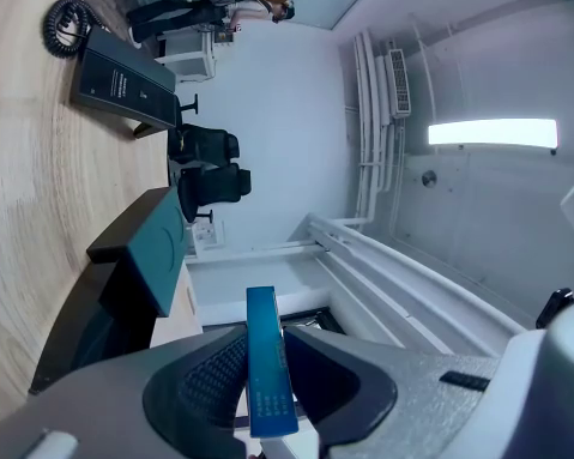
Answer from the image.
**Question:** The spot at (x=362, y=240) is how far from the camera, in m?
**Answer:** 1.605 m, roughly.

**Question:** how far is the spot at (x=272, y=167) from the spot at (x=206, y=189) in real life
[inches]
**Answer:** Just about 36.5 in.

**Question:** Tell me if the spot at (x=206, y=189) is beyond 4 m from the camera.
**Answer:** Nope

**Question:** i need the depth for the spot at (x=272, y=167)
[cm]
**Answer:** The camera is 240.8 cm from the spot at (x=272, y=167).

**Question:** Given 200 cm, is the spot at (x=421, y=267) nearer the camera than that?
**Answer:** Yep

